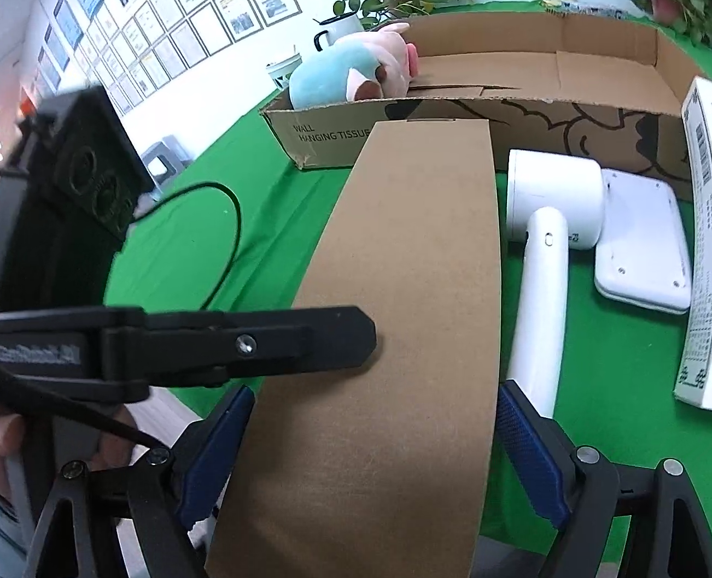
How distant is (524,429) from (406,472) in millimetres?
37

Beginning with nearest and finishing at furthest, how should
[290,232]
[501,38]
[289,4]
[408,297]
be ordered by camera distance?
[408,297]
[290,232]
[501,38]
[289,4]

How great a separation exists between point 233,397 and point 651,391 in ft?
0.634

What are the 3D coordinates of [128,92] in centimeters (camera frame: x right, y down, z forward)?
(-233.7, -197.7, 241.3)

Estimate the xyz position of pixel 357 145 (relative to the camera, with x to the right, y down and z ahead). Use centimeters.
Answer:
(0.0, -13.0, 28.8)

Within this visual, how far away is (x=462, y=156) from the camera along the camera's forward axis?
0.181 meters

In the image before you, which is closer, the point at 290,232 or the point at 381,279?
the point at 381,279

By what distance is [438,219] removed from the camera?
150mm

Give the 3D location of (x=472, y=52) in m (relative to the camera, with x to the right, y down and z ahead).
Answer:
(0.197, -0.411, 0.454)

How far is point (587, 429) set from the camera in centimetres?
12.4

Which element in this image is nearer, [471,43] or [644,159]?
[644,159]

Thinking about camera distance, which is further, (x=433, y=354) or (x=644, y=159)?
(x=644, y=159)

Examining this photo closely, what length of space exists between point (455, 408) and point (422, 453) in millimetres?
17

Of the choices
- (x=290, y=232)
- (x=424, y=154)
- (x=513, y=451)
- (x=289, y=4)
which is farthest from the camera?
(x=289, y=4)

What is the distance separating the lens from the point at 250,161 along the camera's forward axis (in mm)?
421

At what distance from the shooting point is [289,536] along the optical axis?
0.273 feet

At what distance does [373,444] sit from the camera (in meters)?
0.096

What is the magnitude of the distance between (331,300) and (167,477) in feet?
0.288

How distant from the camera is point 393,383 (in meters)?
0.107

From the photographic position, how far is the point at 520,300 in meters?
0.153

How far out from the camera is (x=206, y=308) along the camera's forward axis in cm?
27.2

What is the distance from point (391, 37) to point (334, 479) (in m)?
0.404

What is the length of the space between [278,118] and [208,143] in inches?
108.36
